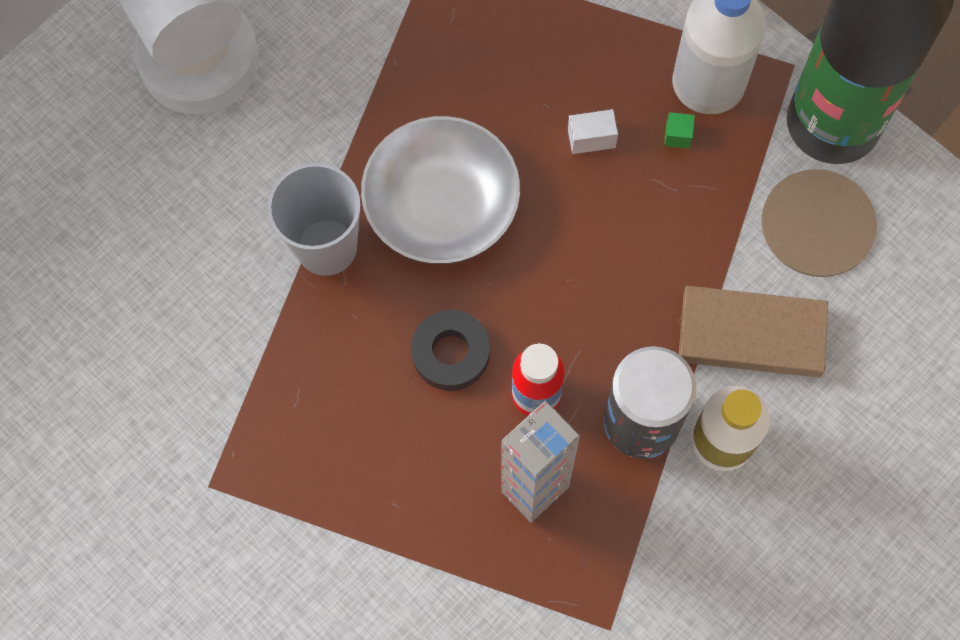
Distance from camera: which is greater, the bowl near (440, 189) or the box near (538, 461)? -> bowl
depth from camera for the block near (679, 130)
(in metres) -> 1.4
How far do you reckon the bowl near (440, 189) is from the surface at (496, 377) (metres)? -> 0.2
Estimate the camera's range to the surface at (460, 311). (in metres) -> 1.3
